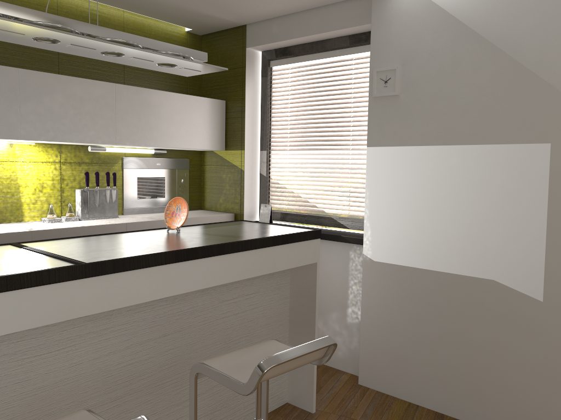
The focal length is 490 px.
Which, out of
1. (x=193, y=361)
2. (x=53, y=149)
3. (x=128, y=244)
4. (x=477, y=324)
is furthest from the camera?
(x=53, y=149)

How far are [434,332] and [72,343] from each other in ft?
6.83

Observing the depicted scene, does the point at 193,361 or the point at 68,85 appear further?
the point at 68,85

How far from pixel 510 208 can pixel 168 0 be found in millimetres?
2667

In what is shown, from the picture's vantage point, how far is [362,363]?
3353 mm

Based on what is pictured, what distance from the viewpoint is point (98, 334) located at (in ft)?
6.76

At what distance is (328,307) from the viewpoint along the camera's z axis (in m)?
3.65

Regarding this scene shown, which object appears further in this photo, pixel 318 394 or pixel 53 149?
pixel 53 149

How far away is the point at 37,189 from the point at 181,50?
171 cm

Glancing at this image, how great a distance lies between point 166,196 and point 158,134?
68cm

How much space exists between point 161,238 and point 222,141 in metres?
1.92

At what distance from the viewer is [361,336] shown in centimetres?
335

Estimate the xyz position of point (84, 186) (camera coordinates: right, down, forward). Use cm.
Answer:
(-147, -17, 365)

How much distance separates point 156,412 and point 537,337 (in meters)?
2.02

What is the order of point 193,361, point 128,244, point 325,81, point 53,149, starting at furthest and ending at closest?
point 325,81, point 53,149, point 193,361, point 128,244

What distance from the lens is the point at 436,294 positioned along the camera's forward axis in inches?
117

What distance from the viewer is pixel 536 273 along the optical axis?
2.61m

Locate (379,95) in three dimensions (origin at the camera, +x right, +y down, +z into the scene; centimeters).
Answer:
(64, -73, 312)

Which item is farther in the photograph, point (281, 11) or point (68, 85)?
point (281, 11)

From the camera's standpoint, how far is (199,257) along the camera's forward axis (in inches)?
85.9

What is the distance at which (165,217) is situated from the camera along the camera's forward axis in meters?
2.72

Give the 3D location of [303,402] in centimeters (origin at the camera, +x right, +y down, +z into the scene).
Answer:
(14, 119, 301)

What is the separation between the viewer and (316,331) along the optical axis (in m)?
2.94
